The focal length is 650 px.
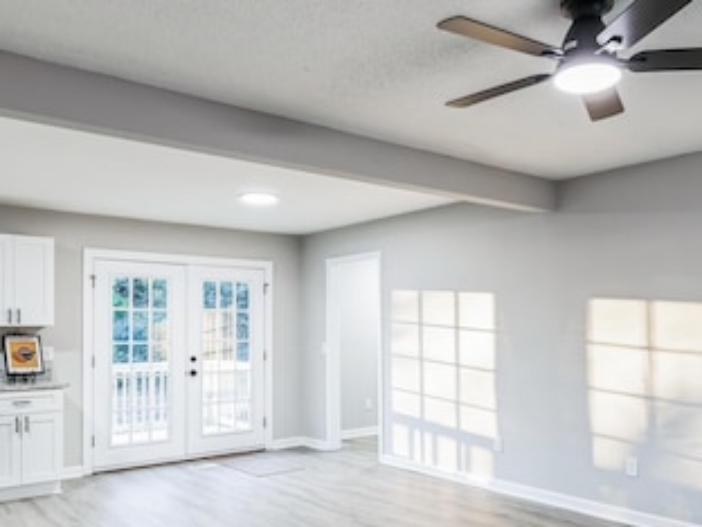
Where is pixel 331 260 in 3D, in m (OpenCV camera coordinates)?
(-0.18, -0.02, 7.21)

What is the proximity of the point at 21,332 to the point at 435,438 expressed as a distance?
12.4ft

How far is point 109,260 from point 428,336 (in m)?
3.14

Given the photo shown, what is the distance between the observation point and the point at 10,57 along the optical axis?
278 cm

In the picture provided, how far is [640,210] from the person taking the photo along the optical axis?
169 inches

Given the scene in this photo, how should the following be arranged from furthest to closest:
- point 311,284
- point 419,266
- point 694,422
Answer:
1. point 311,284
2. point 419,266
3. point 694,422

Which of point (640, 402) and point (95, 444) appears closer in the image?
point (640, 402)

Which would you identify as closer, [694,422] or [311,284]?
[694,422]

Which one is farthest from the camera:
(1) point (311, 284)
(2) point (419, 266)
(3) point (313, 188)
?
(1) point (311, 284)

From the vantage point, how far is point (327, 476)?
19.1 ft

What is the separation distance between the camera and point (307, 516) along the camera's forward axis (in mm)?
4588

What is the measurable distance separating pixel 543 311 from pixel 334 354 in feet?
9.64

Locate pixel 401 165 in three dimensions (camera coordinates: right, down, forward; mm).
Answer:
(318, -570, 3918)

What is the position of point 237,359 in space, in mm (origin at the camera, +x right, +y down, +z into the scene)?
(-1216, 1071, 7225)

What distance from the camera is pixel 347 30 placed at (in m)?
2.51

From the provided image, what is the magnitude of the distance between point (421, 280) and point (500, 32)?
416 centimetres

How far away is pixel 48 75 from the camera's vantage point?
2865 millimetres

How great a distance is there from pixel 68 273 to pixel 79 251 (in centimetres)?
23

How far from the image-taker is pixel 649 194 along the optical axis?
167 inches

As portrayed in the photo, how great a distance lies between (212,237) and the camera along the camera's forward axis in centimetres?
709

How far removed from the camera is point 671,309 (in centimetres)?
406

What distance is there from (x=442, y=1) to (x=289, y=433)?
601 cm

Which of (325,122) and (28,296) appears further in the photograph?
(28,296)
